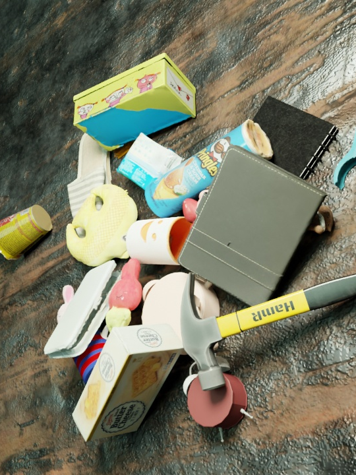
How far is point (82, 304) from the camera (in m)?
1.075
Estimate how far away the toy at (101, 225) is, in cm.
118.5
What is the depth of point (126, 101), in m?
1.147
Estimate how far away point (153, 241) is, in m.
1.025
